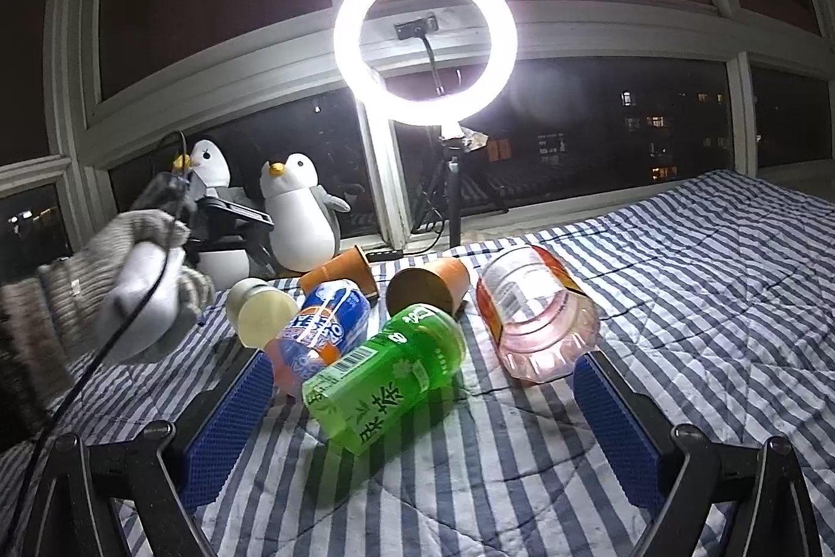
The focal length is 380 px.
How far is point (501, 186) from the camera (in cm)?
71.0
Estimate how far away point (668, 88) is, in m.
0.64
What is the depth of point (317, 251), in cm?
62.8
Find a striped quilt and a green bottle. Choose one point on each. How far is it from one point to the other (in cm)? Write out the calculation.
Striped quilt: at (468, 519), depth ~ 16.7 cm
Green bottle: at (414, 354), depth ~ 25.7 cm
Gap across the image ~ 8.1 cm
Depth gap = 25.7 - 16.7 = 9.0 cm
Distance = sqrt(gap across the image**2 + depth gap**2) = sqrt(8.1**2 + 9.0**2) = 12.1 cm
